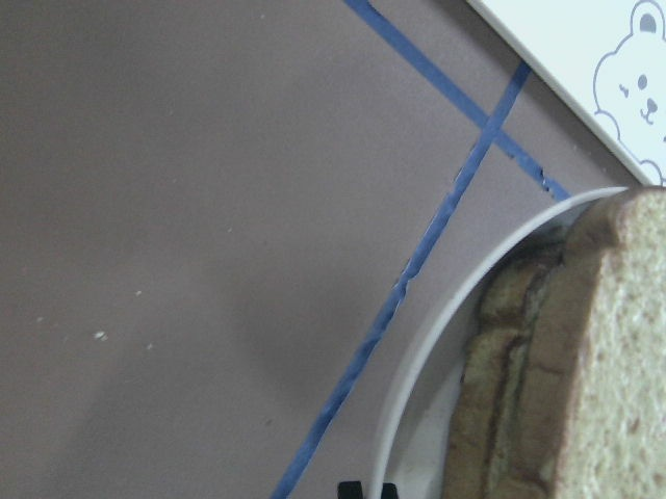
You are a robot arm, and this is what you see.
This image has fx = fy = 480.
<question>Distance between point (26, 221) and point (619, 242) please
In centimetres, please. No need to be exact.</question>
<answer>23</answer>
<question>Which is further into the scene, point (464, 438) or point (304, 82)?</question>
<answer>point (304, 82)</answer>
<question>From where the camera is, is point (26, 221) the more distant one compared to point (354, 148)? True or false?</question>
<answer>False.</answer>
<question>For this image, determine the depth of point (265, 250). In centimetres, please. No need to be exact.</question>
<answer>24</answer>
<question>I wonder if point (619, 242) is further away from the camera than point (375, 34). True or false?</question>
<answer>False.</answer>
